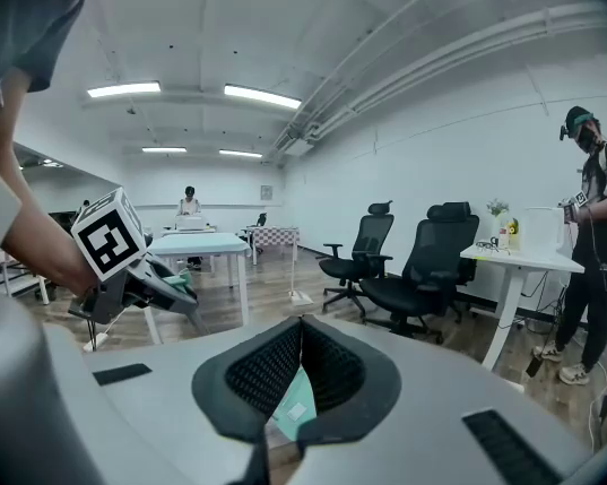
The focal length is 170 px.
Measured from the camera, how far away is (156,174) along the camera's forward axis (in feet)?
13.37

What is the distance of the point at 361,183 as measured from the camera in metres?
2.92

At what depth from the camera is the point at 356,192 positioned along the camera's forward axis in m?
3.05

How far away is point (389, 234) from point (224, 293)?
2530 millimetres

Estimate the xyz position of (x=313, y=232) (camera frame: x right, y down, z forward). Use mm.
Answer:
(269, -268, 4500)

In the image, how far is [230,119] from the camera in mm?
3328

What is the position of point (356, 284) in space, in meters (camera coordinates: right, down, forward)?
(0.718, 0.572, 2.240)

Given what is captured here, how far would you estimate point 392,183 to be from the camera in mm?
2347

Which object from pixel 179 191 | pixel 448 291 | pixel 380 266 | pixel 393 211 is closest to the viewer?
pixel 448 291

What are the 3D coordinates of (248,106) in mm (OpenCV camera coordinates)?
(-1141, -2765, 2809)

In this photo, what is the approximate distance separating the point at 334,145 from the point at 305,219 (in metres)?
2.15

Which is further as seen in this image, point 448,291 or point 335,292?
point 335,292

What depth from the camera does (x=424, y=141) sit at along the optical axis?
1790mm

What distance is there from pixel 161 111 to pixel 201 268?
143.76 inches

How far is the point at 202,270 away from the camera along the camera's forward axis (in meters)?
2.90

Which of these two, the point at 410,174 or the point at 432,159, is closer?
the point at 432,159

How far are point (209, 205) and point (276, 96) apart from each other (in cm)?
406.3

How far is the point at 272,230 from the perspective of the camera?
11.049 feet

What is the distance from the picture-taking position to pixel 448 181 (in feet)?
5.32

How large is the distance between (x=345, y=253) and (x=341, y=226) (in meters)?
0.57

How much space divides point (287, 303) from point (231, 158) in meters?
5.14

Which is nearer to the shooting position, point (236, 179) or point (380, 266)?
point (380, 266)

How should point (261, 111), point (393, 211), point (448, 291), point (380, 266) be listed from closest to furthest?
point (448, 291)
point (380, 266)
point (393, 211)
point (261, 111)
